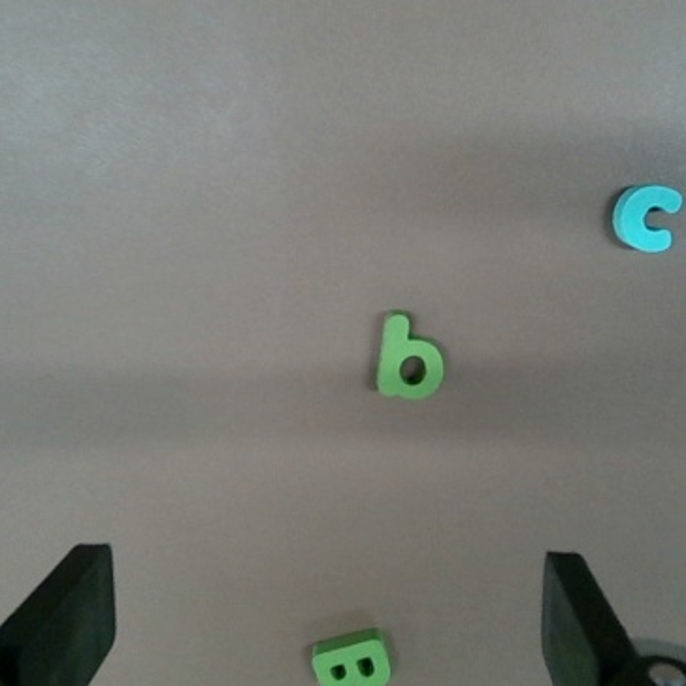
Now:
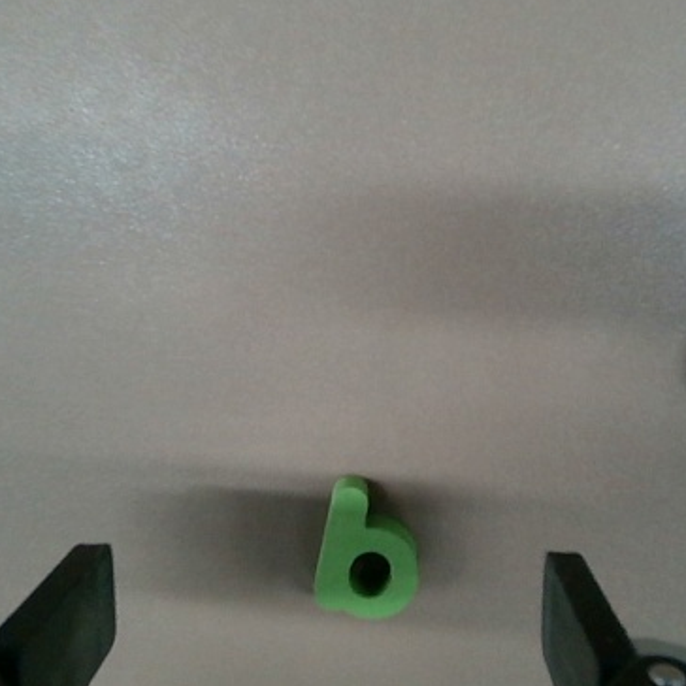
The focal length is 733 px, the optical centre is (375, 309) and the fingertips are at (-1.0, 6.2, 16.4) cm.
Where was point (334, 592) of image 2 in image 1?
[391, 383]
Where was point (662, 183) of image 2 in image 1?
[578, 107]
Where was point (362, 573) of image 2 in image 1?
[408, 369]
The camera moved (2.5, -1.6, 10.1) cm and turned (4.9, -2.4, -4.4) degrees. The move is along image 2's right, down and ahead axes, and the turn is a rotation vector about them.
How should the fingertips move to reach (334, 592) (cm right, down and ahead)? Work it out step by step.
Match in image 1: (391, 383)
Lens distortion: small
With the camera's turn undone = (391, 383) rotated by (-4.9, 2.4, 4.4) degrees = (414, 449)
Disparity in y = 449 - 592 = -143 px
Pixels from centre = 449 - 309 = 140 px
Depth = (focal length * move down - pixels from centre * move ahead) / disparity = (733 * (-1.6) - 140 * 10.1) / (-143) = (-1172.8 - 1414) / (-143) = -2586.8 / (-143) = 18.1 cm
Right of the camera = (x - centre x) * depth / focal length = (334 - 375) * 18.1 / 733 = -1.0 cm
Down from the camera = (y - centre y) * depth / focal length = (592 - 309) * 18.1 / 733 = 7.0 cm
From the fingertips = (right, down, depth) - fingertips = (-1.0, 7.0, 18.1) - (-1.0, 6.2, 16.4) = (0.0, 0.8, 1.7) cm
Between the fingers? no
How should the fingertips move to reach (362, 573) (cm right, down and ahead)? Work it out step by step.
Match in image 1: (408, 369)
Lens distortion: small
With the camera's turn undone = (408, 369) rotated by (-4.9, 2.4, 4.4) degrees = (432, 436)
Disparity in y = 436 - 573 = -137 px
Pixels from centre = 436 - 309 = 127 px
Depth = (focal length * move down - pixels from centre * move ahead) / disparity = (733 * (-1.6) - 127 * 10.1) / (-137) = (-1172.8 - 1282.7) / (-137) = -2455.5 / (-137) = 17.9 cm
Right of the camera = (x - centre x) * depth / focal length = (362 - 375) * 17.9 / 733 = -0.3 cm
Down from the camera = (y - centre y) * depth / focal length = (573 - 309) * 17.9 / 733 = 6.4 cm
From the fingertips = (right, down, depth) - fingertips = (-0.3, 6.4, 17.9) - (-1.0, 6.2, 16.4) = (0.7, 0.2, 1.5) cm
Between the fingers? maybe
